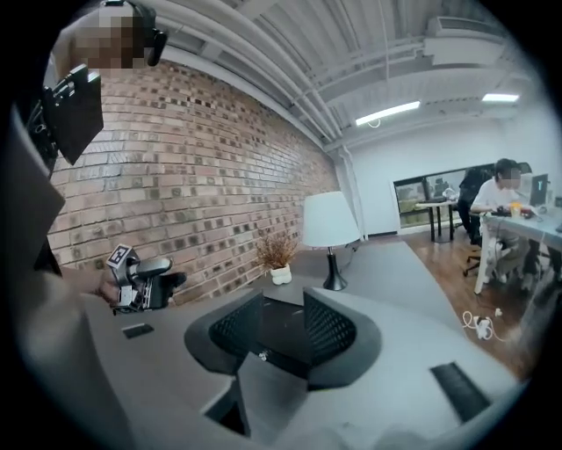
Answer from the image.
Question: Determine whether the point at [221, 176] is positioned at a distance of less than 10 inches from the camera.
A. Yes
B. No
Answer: B

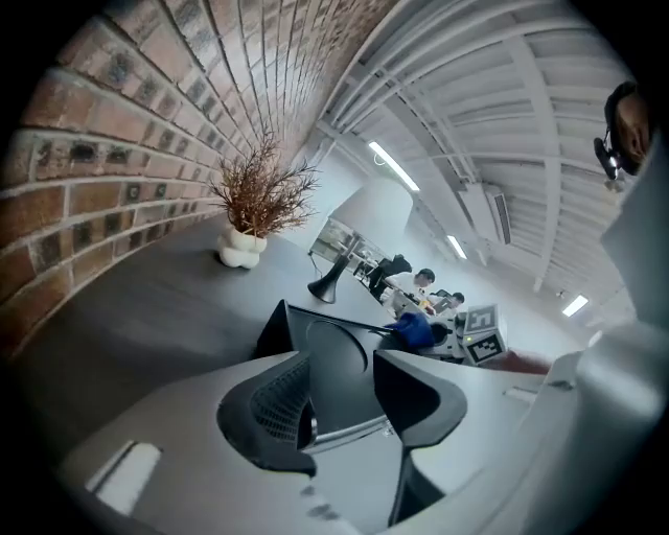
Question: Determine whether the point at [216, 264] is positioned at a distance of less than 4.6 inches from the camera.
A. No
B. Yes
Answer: A

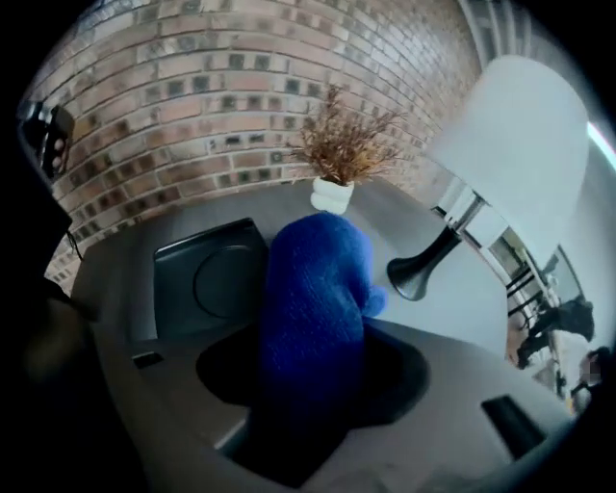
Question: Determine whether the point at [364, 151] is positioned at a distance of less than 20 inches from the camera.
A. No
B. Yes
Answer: B

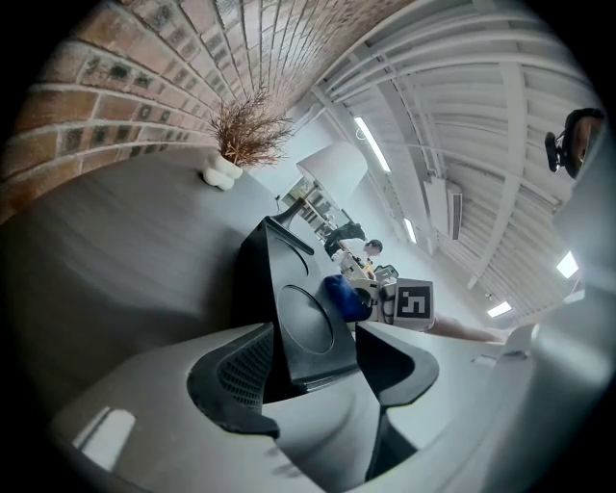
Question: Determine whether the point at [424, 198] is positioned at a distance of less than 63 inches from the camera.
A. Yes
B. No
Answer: B

